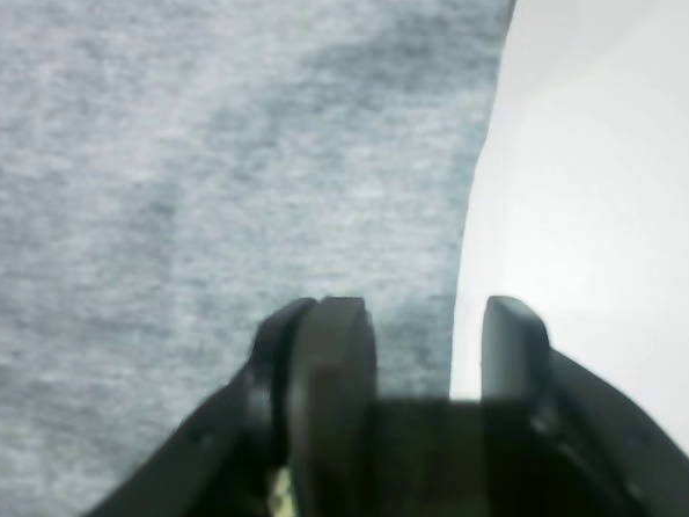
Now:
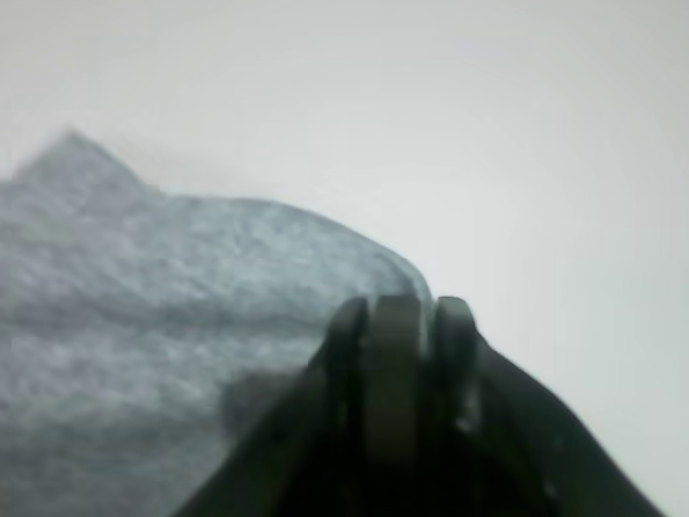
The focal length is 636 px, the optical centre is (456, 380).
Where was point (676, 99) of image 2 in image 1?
out of view
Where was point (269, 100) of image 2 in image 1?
out of view
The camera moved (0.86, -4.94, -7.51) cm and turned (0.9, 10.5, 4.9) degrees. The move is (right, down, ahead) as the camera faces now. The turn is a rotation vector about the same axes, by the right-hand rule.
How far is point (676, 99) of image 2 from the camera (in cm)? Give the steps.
Match in image 1: out of view, so can't triangulate
Estimated depth ≈ 18.9 cm
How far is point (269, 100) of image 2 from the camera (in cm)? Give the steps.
Match in image 1: out of view, so can't triangulate
Estimated depth ≈ 17.4 cm
